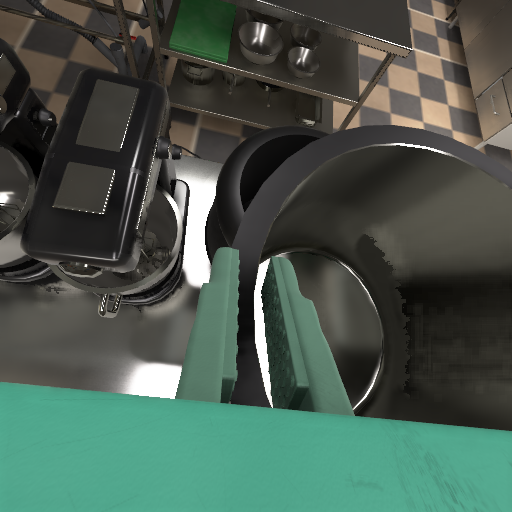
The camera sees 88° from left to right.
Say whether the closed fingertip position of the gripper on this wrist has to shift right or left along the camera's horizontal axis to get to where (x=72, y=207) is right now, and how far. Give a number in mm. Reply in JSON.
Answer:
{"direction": "left", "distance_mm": 220}

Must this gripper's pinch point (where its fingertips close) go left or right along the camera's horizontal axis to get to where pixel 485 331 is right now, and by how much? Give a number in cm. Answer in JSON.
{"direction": "right", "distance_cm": 20.8}

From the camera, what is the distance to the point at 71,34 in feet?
5.993

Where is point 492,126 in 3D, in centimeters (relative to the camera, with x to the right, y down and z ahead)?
(185.6, -101.6, 208.0)

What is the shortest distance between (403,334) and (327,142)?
10.84 inches

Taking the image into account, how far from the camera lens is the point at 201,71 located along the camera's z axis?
5.092 ft

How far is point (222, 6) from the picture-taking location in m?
1.399

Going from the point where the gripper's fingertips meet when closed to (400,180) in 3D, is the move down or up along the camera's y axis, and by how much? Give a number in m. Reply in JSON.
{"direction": "up", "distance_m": 0.061}

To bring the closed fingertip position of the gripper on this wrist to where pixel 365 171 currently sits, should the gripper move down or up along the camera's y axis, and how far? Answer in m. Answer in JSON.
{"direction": "up", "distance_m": 0.065}

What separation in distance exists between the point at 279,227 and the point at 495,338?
20.9cm

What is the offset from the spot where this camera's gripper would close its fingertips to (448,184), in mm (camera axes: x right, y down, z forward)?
(153, -56, 60)

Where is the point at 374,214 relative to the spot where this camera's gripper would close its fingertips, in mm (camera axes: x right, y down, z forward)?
(124, -42, 123)

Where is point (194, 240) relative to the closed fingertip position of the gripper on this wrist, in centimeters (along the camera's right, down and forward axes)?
(-15.6, -4.0, 54.2)

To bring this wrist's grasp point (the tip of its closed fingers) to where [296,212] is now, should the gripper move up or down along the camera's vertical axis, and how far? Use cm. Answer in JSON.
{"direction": "up", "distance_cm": 3.9}

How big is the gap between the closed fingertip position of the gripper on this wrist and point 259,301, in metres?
0.206

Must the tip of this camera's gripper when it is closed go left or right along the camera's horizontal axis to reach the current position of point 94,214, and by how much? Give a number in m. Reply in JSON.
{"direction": "left", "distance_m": 0.198}

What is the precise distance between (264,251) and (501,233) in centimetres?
21.7

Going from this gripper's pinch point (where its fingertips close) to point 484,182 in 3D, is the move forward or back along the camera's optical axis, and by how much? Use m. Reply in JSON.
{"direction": "forward", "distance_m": 0.045}

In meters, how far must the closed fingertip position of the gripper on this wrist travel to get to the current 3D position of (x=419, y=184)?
0.164

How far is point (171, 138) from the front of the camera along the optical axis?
1742 mm
